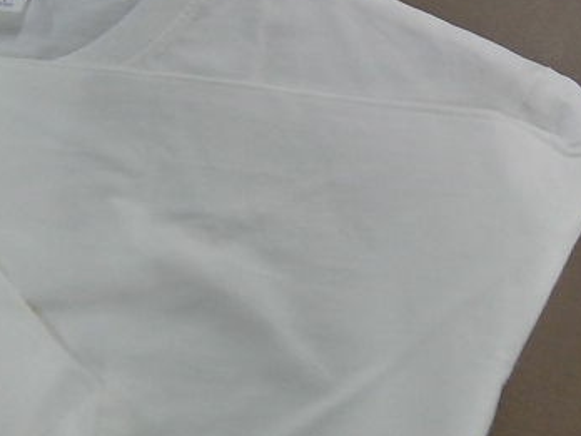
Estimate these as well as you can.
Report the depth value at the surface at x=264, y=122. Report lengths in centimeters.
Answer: 36.0 centimeters
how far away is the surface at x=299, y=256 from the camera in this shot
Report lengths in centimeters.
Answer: 34.3 centimeters
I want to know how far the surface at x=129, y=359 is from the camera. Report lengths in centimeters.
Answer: 34.2 centimeters
